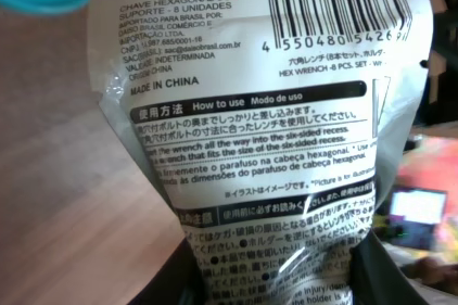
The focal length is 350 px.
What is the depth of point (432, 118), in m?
0.289
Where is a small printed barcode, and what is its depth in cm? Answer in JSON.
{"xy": [352, 11], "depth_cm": 7.2}
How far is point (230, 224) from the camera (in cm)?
6.6
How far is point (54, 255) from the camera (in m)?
0.188
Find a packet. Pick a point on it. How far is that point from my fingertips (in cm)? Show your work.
Where the fingertips would meet: pixel (278, 235), depth: about 9.5 cm
Packet: pixel (257, 77), depth: about 6.7 cm
Ahead = object depth - fingertip depth = 6.7 - 9.5 = -2.8 cm
Right of the fingertips: about -0.4 cm
Down from the fingertips: about -4.0 cm
Distance = sqrt(ahead^2 + right^2 + down^2) = sqrt((-2.8)^2 + (-0.4)^2 + (-4.0)^2) = 4.9 cm
